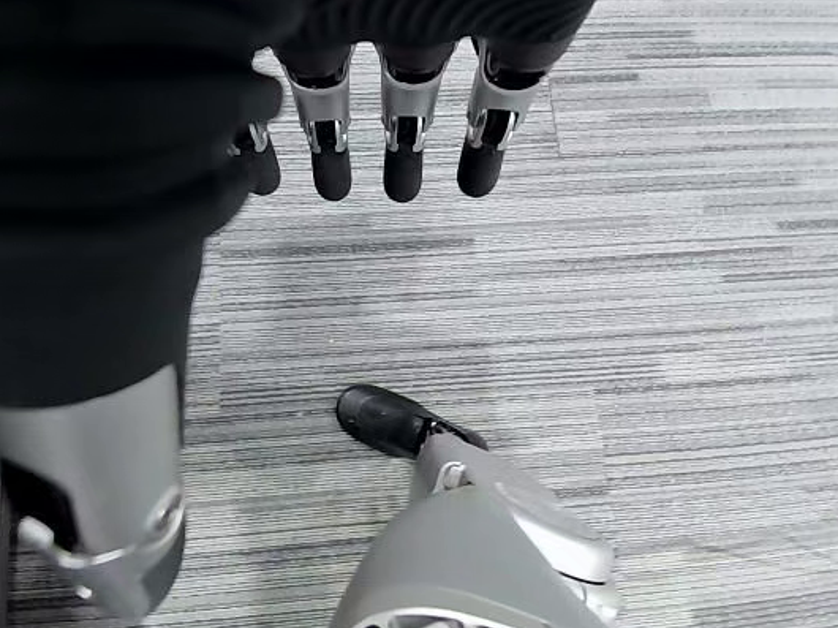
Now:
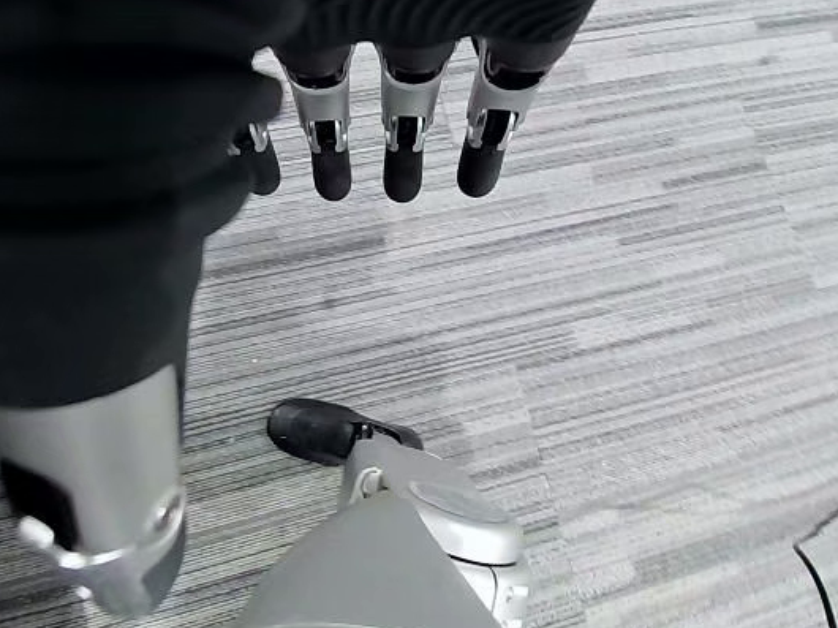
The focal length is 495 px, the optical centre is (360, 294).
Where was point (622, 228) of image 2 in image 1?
[728, 264]
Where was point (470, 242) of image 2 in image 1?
[563, 256]
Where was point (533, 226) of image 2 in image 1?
[632, 249]
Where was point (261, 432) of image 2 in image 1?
[329, 411]
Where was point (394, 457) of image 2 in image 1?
[472, 456]
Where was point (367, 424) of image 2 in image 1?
[437, 421]
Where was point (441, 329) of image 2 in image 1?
[520, 340]
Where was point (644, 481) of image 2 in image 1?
[715, 530]
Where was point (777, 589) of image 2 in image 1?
out of view
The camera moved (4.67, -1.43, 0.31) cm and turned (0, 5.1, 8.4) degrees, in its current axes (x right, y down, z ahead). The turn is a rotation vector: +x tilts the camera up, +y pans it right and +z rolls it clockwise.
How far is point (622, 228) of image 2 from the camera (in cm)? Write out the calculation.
Same point in image 1: (728, 264)
Lens distortion: small
Without the rotation = (728, 264) rotated by (0, -5.1, -8.4) degrees = (656, 218)
Shift in x = 656 - 622 = 34 px
Pixels from centre = 656 - 360 = 296 px
Depth = (focal length * move right - pixels from centre * move ahead) / shift = (495 * 4.67 - 296 * 0.31) / 34 = (2311.65 - 91.76) / 34 = 2219.89 / 34 = 65.3 cm
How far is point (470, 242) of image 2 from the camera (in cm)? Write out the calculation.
Same point in image 1: (563, 256)
Lens distortion: small
Without the rotation = (563, 256) rotated by (0, -5.1, -8.4) degrees = (506, 232)
Shift in x = 506 - 470 = 36 px
Pixels from centre = 506 - 360 = 146 px
Depth = (focal length * move right - pixels from centre * move ahead) / shift = (495 * 4.67 - 146 * 0.31) / 36 = (2311.65 - 45.26) / 36 = 2266.39 / 36 = 63.0 cm
